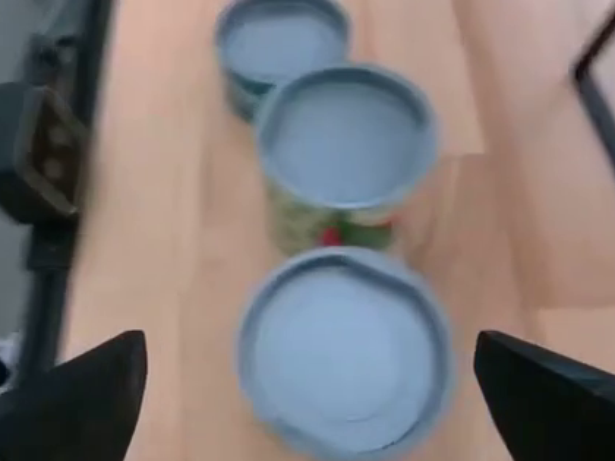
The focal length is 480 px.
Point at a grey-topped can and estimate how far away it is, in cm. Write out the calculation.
Position in the image: (346, 366)
Edge pixels: (237, 355), (451, 355)
Apparent span = 451 - 237 = 214 px
Actual span ≈ 6.2 cm
Distance from the camera = focal length · actual span / apparent span = 480 · 6.2 / 214 = 13.9 cm
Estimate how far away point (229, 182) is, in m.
0.230
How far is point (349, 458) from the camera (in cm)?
12.6
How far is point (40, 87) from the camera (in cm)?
19.4
